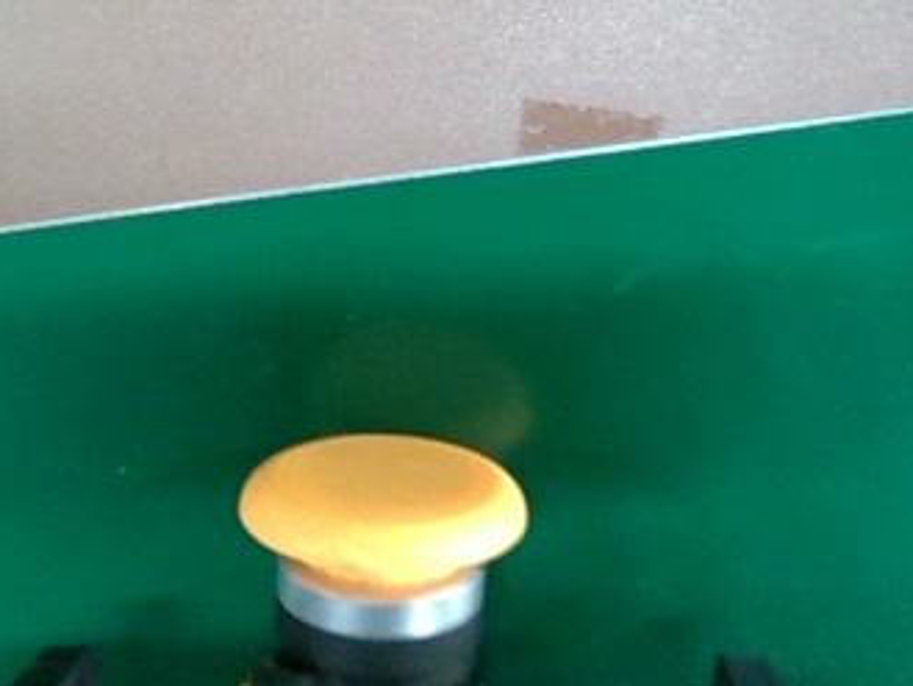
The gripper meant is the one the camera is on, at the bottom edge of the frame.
Q: Which horizontal and vertical shift centers the end effector on the orange-capped button at pixel [381, 506]?
A: 0.4cm to the left and 3.1cm up
Q: What depth would a depth sensor at the camera report for the orange-capped button at pixel [381, 506]?
A: 15.0cm
